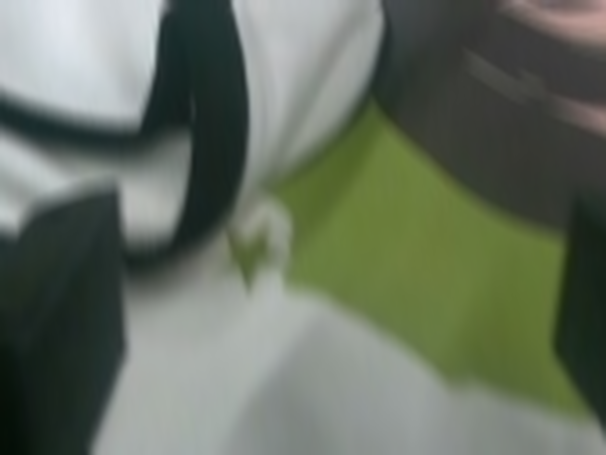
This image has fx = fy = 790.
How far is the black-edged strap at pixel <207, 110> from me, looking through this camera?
12.8 cm
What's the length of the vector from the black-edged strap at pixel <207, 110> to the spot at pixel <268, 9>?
2.6 cm
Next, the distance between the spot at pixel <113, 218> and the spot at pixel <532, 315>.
6.7 cm
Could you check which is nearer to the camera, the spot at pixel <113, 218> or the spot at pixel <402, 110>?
The spot at pixel <113, 218>
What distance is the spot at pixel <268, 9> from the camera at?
14.1 cm
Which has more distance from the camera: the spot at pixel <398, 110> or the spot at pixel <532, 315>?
The spot at pixel <398, 110>
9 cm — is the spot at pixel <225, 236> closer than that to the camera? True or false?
False
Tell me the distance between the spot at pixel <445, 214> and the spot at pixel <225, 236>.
3.9 cm
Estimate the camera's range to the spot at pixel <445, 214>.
13.5 cm
